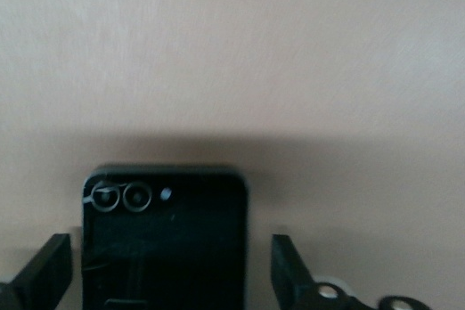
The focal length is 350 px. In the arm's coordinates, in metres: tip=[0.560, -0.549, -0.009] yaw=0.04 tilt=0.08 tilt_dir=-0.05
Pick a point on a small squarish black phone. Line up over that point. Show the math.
Small squarish black phone: pixel (165, 224)
Where the gripper would land: (171, 243)
Gap right in the picture ≈ -0.002 m
Gap up in the picture ≈ 0.023 m
Picture right, in the arm's axes = (cos(yaw), sin(yaw)) = (cos(0.04), sin(0.04)) = (0.999, 0.040)
Picture up, in the arm's axes = (-sin(yaw), cos(yaw)) = (-0.040, 0.999)
Move = gap right × picture right + gap up × picture up = -0.002 × (0.999, 0.040) + 0.023 × (-0.040, 0.999) = (-0.003, 0.023) m
Target = tip + move = (0.560, -0.549) + (-0.003, 0.023) = (0.557, -0.526) m
Length of the move = √((-0.003)² + 0.023²) = 0.023 m
Lined up before the move (within 0.02 m)? 0.023 ≥ 0.02, so no
